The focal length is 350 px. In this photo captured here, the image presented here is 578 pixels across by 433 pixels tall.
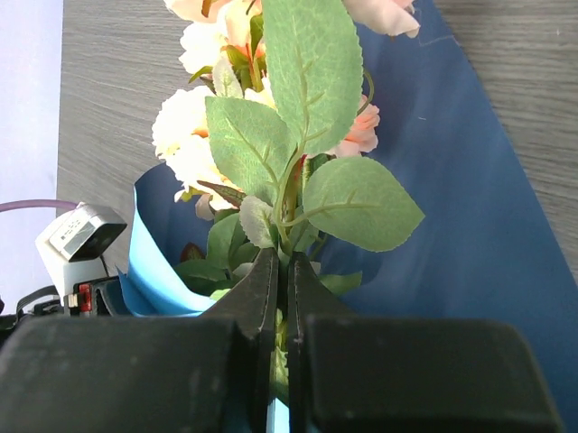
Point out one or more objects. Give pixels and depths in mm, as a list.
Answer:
- green stems (284, 242): 128 mm
- leaves (298, 90): 107 mm

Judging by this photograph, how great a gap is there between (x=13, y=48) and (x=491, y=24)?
0.55 meters

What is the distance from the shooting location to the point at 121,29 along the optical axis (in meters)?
0.35

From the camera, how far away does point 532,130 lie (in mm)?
164

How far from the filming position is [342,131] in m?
0.11

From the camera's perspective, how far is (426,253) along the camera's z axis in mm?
197

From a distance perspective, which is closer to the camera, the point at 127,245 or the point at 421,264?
the point at 421,264

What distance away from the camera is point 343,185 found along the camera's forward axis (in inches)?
4.67

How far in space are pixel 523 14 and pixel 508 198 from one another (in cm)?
8.4

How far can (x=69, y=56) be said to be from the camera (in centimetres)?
42.3

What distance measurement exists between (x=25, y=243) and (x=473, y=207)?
0.62m

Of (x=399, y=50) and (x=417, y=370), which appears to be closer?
(x=417, y=370)

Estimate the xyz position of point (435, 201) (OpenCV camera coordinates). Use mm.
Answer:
(79, -8, 191)

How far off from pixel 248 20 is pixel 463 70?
109 millimetres

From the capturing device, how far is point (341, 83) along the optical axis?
0.346ft

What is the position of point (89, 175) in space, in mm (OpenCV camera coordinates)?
(-243, -49, 425)

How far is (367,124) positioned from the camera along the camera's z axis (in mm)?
172

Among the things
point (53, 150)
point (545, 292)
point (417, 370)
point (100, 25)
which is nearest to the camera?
point (417, 370)
